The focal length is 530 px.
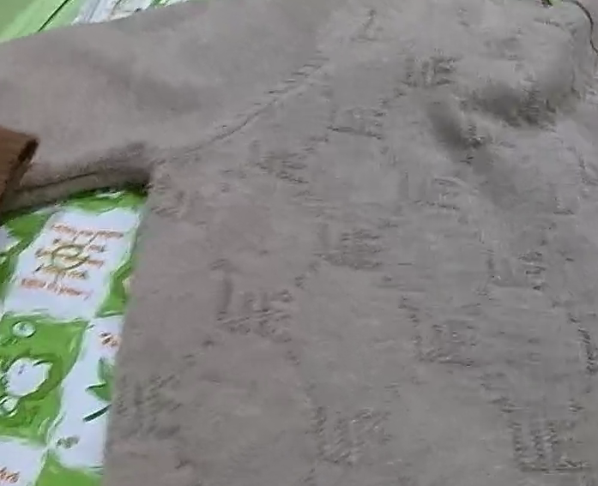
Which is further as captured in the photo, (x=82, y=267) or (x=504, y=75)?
(x=504, y=75)

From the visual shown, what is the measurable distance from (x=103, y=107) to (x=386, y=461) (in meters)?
0.213

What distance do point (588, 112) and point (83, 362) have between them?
273 millimetres

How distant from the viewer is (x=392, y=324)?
0.577 feet

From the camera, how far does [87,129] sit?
0.776 feet

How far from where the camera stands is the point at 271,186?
21.1 cm

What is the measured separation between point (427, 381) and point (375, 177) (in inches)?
3.58

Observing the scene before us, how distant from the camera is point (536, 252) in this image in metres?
0.199

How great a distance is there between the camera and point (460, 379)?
6.45 inches

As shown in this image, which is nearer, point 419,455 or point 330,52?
point 419,455

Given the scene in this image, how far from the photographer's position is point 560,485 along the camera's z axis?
0.459ft

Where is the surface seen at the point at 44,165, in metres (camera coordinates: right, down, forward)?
(-0.112, -0.038, 0.211)

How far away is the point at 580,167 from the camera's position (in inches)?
9.18

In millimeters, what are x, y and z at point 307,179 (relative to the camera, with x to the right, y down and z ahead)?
(3, -26, 215)

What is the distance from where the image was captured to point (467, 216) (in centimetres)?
20.9

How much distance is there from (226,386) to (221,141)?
0.112 metres

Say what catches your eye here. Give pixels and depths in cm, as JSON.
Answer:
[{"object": "small beige sweater", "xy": [439, 289], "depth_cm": 18.6}]

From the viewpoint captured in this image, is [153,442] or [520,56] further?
[520,56]
